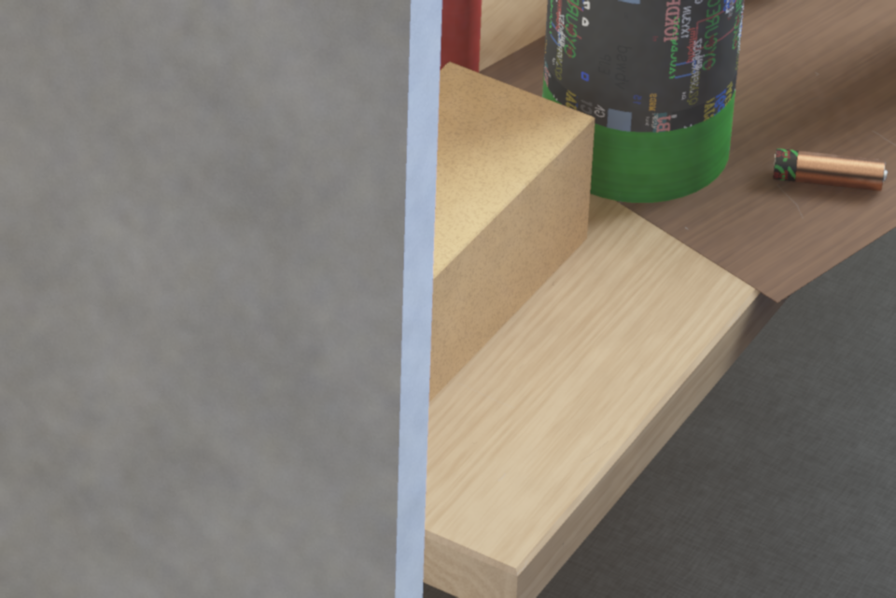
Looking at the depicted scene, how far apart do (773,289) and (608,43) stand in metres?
0.131

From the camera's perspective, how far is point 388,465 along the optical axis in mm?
1316

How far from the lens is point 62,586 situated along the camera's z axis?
1.459 meters

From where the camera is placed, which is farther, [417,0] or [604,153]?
[604,153]

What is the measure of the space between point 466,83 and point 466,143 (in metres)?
0.044

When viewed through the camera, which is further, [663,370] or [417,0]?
[663,370]

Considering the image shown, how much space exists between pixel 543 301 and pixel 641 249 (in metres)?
0.058

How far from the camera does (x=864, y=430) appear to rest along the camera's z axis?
269.3 centimetres

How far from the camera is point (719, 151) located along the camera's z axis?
66.30 inches

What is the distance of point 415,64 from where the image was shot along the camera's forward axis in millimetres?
1207

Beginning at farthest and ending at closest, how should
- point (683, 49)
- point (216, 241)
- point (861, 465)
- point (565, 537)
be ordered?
point (861, 465) → point (683, 49) → point (565, 537) → point (216, 241)

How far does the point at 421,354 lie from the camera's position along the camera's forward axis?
1.296m

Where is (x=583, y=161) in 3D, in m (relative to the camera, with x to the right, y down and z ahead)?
(0.060, -0.060, 1.620)

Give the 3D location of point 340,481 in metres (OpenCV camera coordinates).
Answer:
(-0.039, 0.066, 1.335)

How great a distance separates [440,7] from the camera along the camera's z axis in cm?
120.8

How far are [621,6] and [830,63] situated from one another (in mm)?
189

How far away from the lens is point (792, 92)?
1.747 metres
